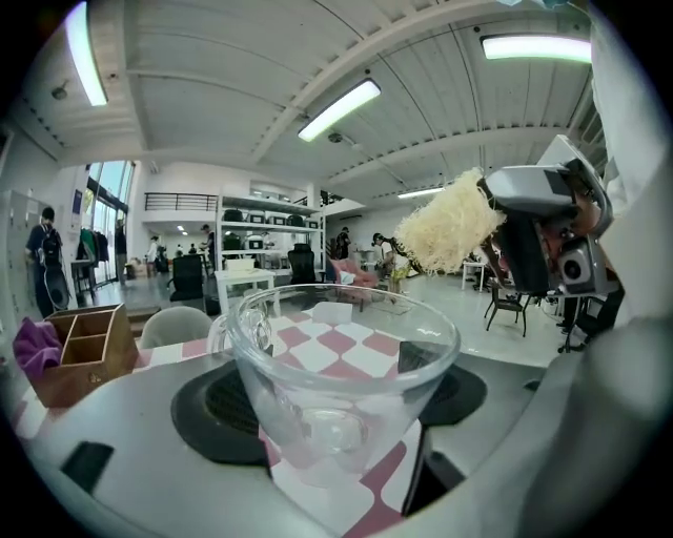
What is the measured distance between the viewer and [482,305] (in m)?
2.737

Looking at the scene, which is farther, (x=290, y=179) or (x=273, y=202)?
(x=290, y=179)

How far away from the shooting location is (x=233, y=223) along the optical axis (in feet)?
6.576

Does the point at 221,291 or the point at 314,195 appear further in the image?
the point at 314,195

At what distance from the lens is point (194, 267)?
1.945 meters

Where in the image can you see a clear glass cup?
(340, 384)

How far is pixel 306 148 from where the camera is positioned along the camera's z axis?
2.479 m

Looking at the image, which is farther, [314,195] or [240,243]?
[314,195]

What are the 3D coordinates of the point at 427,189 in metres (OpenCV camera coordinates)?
(2.220, -1.963, 3.383)

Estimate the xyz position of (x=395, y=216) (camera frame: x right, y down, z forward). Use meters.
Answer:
(2.086, -1.860, 5.346)

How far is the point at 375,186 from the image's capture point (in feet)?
13.556

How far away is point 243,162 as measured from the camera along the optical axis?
2.369 m

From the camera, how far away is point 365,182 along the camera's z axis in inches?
152.82

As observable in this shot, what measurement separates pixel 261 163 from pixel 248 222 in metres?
1.388

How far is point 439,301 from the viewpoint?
3204 mm

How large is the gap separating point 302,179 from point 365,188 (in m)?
1.897

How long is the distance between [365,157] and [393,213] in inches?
117.87

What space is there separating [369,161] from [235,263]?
10.345 ft
